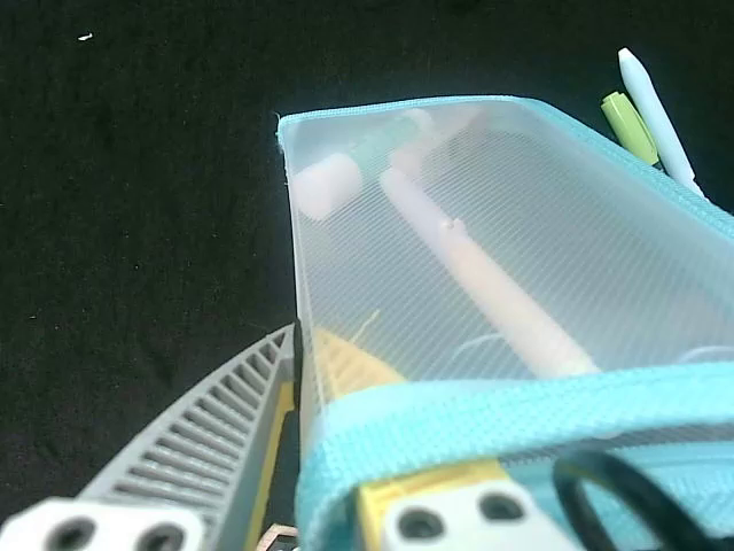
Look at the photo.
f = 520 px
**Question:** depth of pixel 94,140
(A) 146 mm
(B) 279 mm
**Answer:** B

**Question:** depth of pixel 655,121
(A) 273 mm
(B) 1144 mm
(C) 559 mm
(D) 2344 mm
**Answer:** A

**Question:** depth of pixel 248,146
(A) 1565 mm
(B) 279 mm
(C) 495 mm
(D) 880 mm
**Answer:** B

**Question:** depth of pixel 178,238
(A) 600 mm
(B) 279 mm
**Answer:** B

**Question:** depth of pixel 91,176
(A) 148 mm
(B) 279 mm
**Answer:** B

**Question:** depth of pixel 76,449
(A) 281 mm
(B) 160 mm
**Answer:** A

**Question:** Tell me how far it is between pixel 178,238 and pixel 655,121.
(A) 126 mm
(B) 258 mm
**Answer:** B

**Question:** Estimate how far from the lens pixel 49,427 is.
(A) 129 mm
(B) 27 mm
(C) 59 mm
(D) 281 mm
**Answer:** D

